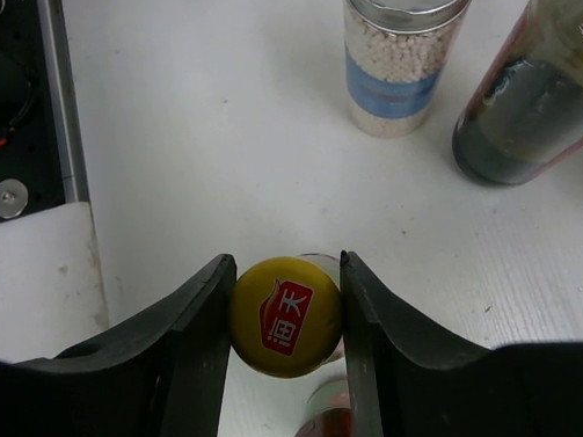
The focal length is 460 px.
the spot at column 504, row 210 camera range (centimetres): 30.3
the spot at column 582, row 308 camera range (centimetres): 28.7
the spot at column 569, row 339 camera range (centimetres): 28.5
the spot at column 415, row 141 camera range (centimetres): 31.9
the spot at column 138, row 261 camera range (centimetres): 33.0
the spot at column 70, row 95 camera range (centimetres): 36.3
